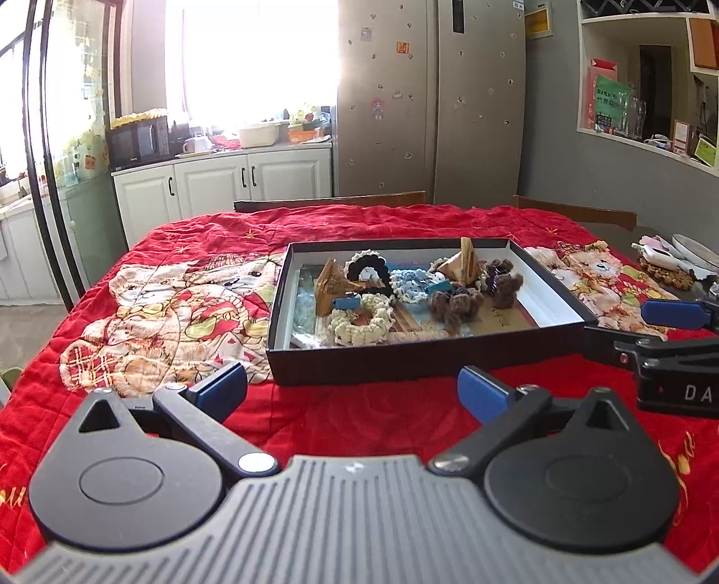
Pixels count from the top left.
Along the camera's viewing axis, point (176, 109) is 178.3 cm out.
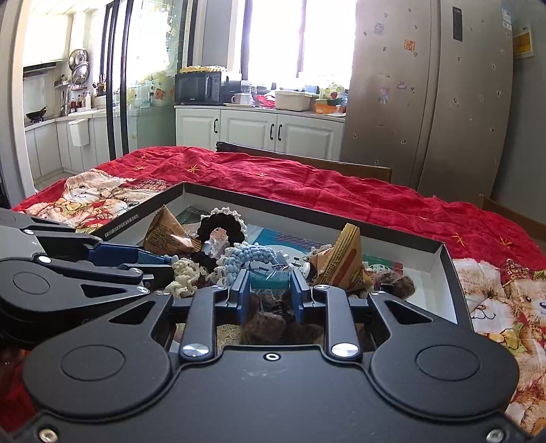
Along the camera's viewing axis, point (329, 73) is 177.1 cm out.
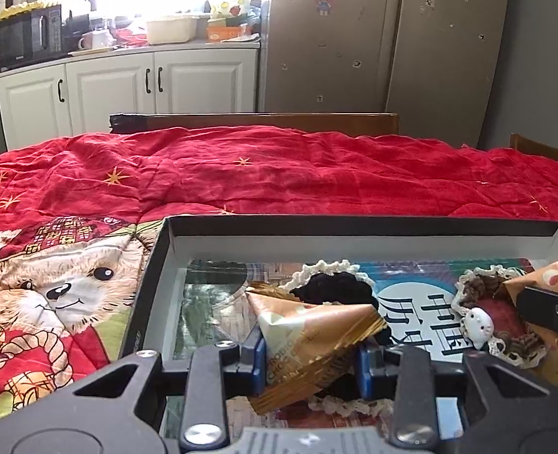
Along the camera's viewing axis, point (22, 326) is 18.1 cm out.
